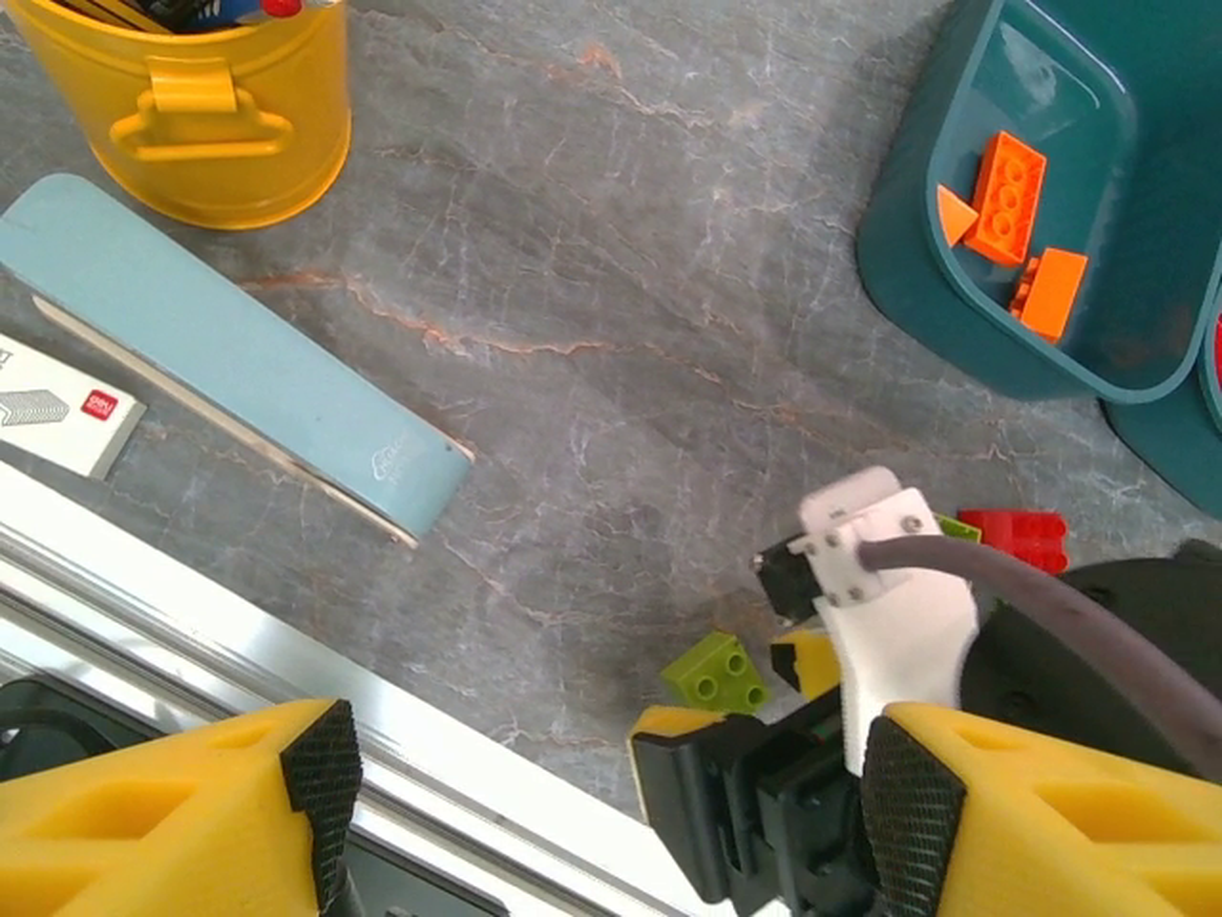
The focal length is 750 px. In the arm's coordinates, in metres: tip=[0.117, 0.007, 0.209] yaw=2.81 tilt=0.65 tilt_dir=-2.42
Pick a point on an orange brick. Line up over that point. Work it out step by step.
Orange brick: at (1007, 186)
Spot straight below the gripper: (427, 605)
Gap right in the picture ≈ 0.286 m
Gap up in the picture ≈ 0.201 m
Picture right, in the arm's axes = (cos(yaw), sin(yaw)) = (cos(2.81), sin(2.81)) = (-0.946, 0.326)
Picture up, in the arm's axes = (-sin(yaw), cos(yaw)) = (-0.326, -0.946)
Move = gap right · picture right + gap up · picture up = 0.286 · (-0.946, 0.326) + 0.201 · (-0.326, -0.946) = (-0.336, -0.097) m
Target = tip + move = (0.117, 0.007) + (-0.336, -0.097) = (-0.219, -0.090) m
Length of the move = √((-0.336)² + (-0.097)²) = 0.350 m
Lined up before moving (within 0.02 m)? 0.350 ≥ 0.02, so no
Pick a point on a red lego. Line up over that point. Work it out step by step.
Red lego: at (1033, 535)
Spot straight below the gripper: (427, 605)
Gap right in the picture ≈ 0.285 m
Gap up in the picture ≈ 0.023 m
Picture right, in the arm's axes = (cos(yaw), sin(yaw)) = (cos(2.81), sin(2.81)) = (-0.946, 0.326)
Picture up, in the arm's axes = (-sin(yaw), cos(yaw)) = (-0.326, -0.946)
Move = gap right · picture right + gap up · picture up = 0.285 · (-0.946, 0.326) + 0.023 · (-0.326, -0.946) = (-0.277, 0.071) m
Target = tip + move = (0.117, 0.007) + (-0.277, 0.071) = (-0.160, 0.078) m
Length of the move = √((-0.277)² + 0.071²) = 0.286 m
Lined up before moving (within 0.02 m)? 0.286 ≥ 0.02, so no
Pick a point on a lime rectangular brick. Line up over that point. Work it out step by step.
Lime rectangular brick: at (715, 677)
Spot straight below the gripper: (427, 605)
Gap right in the picture ≈ 0.111 m
Gap up in the picture ≈ -0.031 m
Picture right, in the arm's axes = (cos(yaw), sin(yaw)) = (cos(2.81), sin(2.81)) = (-0.946, 0.326)
Picture up, in the arm's axes = (-sin(yaw), cos(yaw)) = (-0.326, -0.946)
Move = gap right · picture right + gap up · picture up = 0.111 · (-0.946, 0.326) + (-0.031) · (-0.326, -0.946) = (-0.095, 0.066) m
Target = tip + move = (0.117, 0.007) + (-0.095, 0.066) = (0.022, 0.073) m
Length of the move = √((-0.095)² + 0.066²) = 0.116 m
Lined up before moving (within 0.02 m)? 0.116 ≥ 0.02, so no
